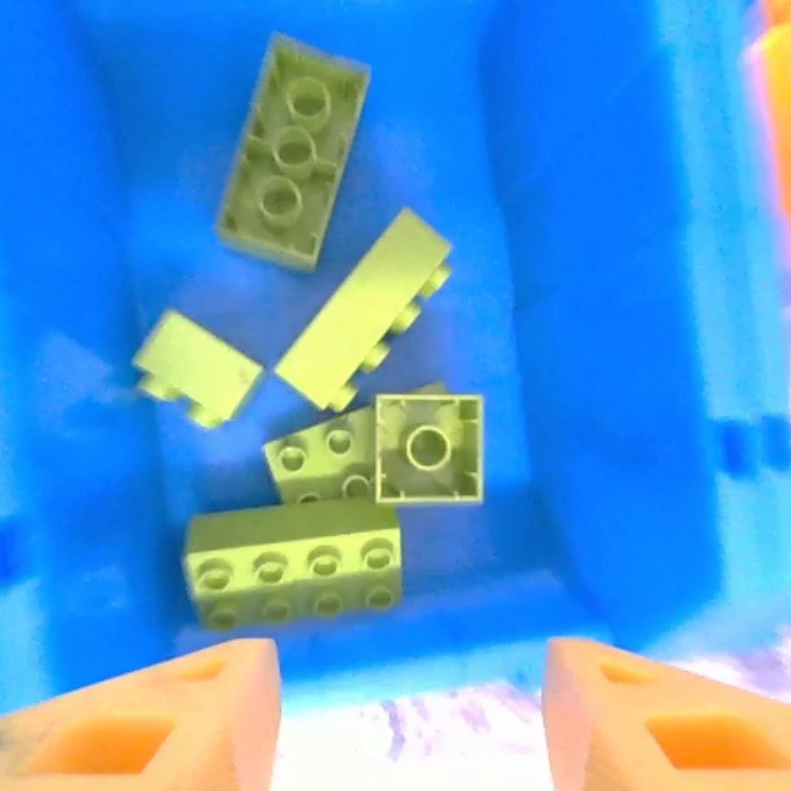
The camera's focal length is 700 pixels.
In gripper coordinates, how is the lime green brick @ 299,128 offset from the fingertips? Measure in centimeters. Answer in a sentence. -> Go 3.5 cm left, 6.0 cm up and 16.3 cm forward.
How much do the fingers need to go left or right to get in line with the blue bin @ 32,142? Measure in centimeters. Tell me briefly. -> Roughly 8.3 cm left.
fingertips to the blue bin @ 32,142, forward component along the gripper's axis only? Measure in centimeters. Tell me briefly. -> The blue bin @ 32,142: 9.2 cm.
Up or down in my own frame, to aim at the blue bin @ 32,142? Tell me briefly. -> Up, in its own frame.
